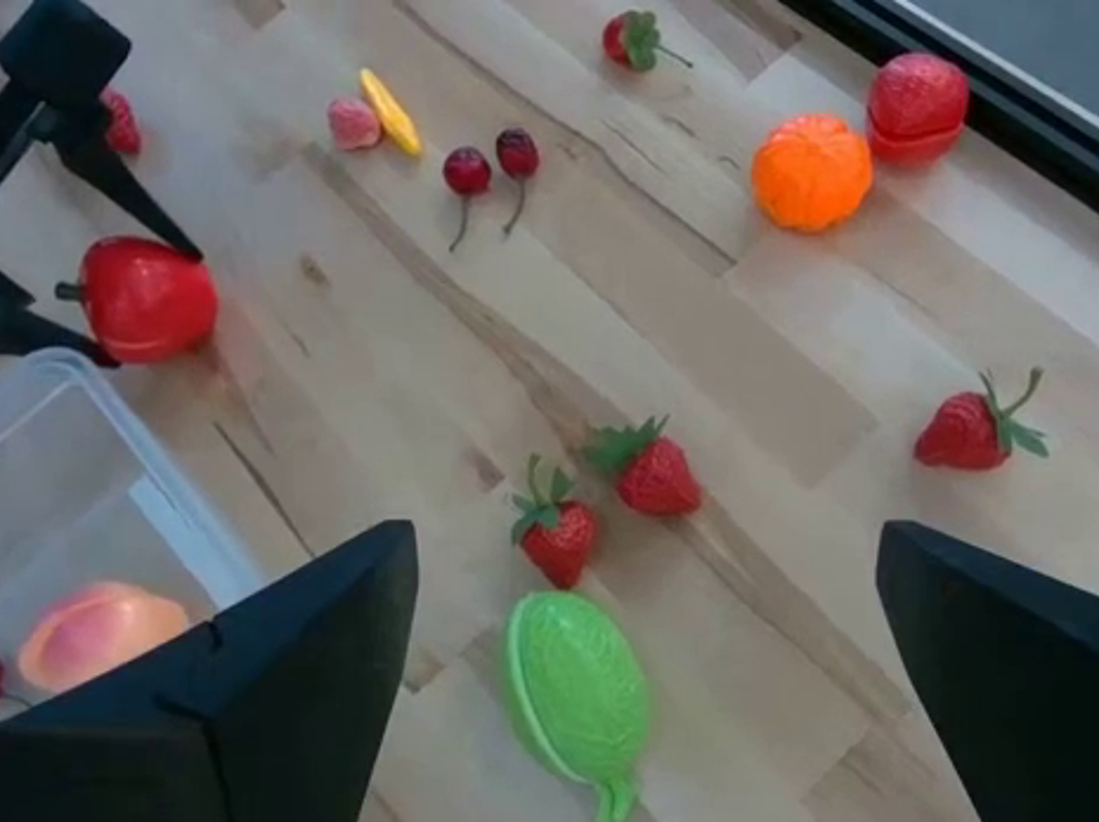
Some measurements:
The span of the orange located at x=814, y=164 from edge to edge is 51 mm.
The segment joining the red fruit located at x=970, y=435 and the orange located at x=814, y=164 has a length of 131 mm.
